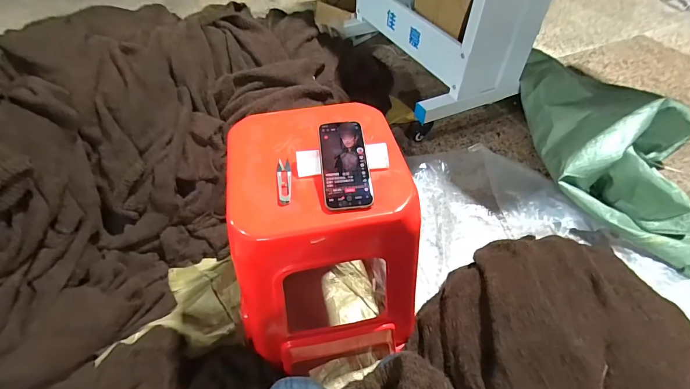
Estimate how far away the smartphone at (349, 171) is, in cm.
56.1
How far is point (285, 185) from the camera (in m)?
0.567
